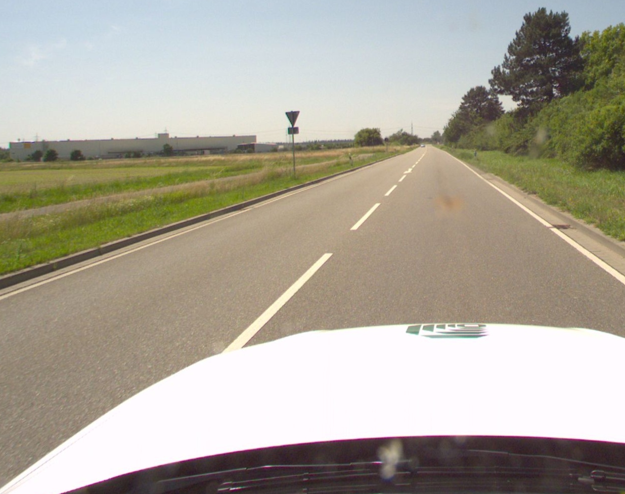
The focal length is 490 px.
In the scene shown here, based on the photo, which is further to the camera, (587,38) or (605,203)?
(587,38)

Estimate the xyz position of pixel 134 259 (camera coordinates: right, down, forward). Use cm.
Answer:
(-268, 10, 901)

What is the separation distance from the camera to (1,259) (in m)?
9.28

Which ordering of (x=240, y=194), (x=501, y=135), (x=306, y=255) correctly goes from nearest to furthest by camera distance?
1. (x=306, y=255)
2. (x=240, y=194)
3. (x=501, y=135)

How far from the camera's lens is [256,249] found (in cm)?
851

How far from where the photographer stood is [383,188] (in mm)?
17523

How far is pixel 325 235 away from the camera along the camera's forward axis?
8.92 meters

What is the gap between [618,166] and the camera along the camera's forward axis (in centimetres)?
1706

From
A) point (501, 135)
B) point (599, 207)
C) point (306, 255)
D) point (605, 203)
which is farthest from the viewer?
point (501, 135)

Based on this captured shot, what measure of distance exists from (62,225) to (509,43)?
39.9m

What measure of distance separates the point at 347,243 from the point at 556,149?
24.1 metres

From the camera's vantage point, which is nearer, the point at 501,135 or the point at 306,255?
the point at 306,255

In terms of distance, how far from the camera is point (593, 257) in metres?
5.87

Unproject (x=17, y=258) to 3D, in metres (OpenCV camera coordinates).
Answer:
(-4.36, 0.03, 9.22)

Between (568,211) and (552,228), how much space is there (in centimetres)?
139

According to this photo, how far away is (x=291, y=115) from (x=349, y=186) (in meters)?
5.85

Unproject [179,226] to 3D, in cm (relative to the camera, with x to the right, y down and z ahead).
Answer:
(-276, -53, 1202)

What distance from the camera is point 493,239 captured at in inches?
290

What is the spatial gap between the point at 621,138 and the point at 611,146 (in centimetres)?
110

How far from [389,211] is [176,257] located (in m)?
4.76

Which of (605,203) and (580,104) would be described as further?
(580,104)

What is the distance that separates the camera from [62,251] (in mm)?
9359

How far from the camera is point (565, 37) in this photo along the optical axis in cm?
3733
